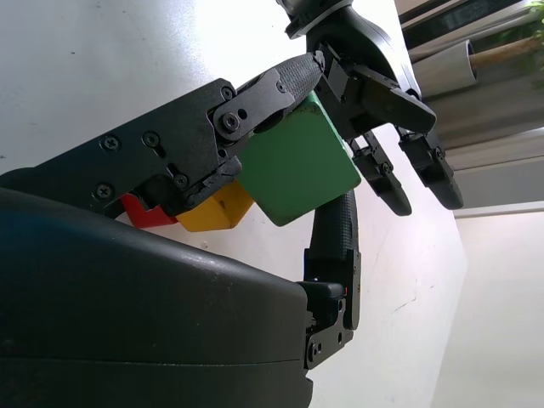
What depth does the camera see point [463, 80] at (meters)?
1.079 m
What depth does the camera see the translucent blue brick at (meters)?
Not visible
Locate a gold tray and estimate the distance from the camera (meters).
Gold tray not visible
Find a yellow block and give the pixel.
[213, 213]
